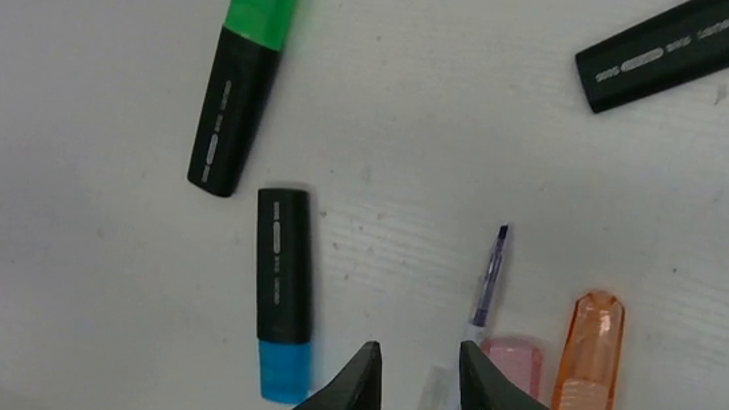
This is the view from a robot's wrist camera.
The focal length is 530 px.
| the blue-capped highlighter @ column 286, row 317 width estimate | 26 millimeters. |
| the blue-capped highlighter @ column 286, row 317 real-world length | 104 millimeters. |
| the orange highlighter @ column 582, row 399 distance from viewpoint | 222 millimeters. |
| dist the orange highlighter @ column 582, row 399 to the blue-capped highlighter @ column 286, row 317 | 139 millimeters. |
